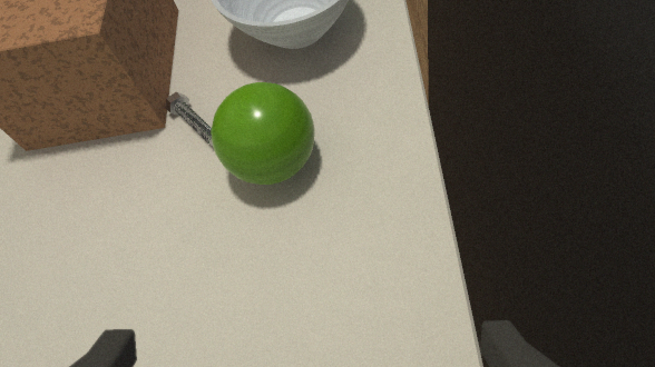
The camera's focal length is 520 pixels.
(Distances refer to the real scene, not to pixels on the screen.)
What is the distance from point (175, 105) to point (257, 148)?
~12.1 centimetres
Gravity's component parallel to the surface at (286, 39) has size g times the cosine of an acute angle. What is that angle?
~31 deg
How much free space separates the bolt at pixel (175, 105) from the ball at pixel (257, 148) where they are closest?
~1.8 centimetres
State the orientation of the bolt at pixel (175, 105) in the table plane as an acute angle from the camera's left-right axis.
~48 deg
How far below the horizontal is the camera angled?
~58 deg
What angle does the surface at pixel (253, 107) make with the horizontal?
~9 deg
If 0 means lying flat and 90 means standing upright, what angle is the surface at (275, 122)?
~37 deg
